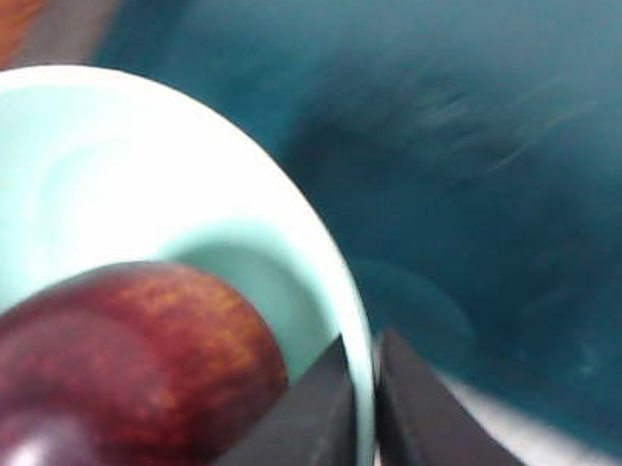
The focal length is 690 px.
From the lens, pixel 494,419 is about 21 cm away.
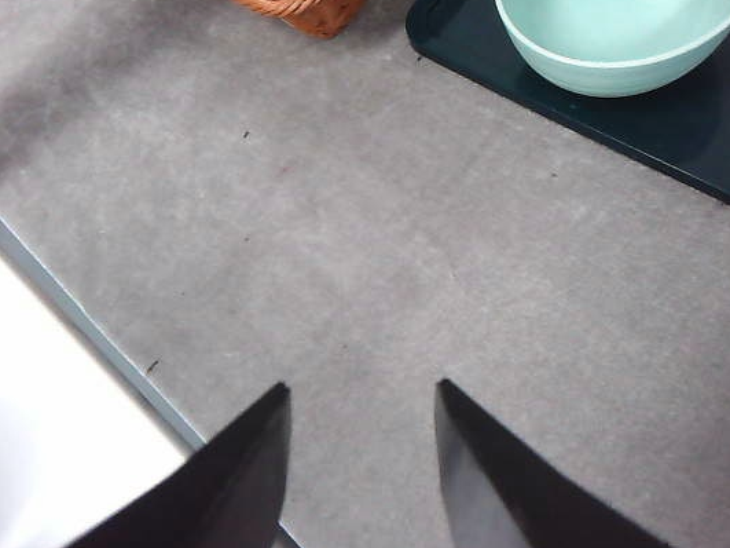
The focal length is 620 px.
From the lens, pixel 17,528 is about 35 cm away.
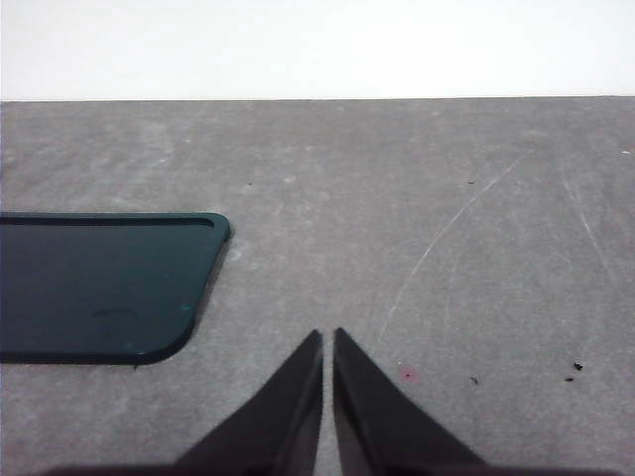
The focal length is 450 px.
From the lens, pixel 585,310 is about 29 cm away.
